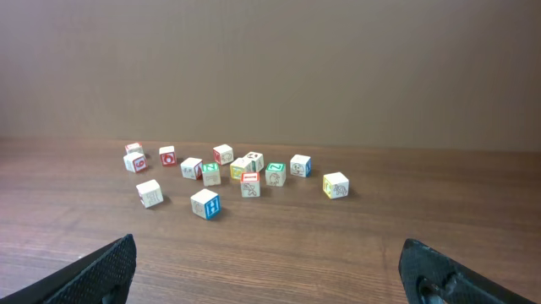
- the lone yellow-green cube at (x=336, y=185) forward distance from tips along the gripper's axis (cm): 30.0
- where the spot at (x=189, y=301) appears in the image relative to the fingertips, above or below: below
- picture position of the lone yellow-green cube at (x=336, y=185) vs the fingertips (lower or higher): higher
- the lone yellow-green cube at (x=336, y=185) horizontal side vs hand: right
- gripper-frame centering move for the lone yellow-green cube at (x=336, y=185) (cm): 10.5 to the right, 15.7 down
